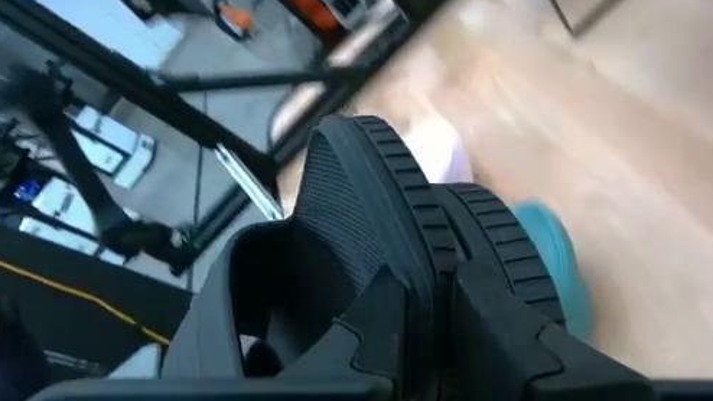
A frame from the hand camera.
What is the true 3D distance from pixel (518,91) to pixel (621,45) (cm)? around 10.4 cm
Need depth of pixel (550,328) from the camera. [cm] around 7.0 cm
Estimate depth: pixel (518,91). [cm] around 48.5 cm
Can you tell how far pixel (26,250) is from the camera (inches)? around 87.6 in
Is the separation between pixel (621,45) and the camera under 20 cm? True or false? false
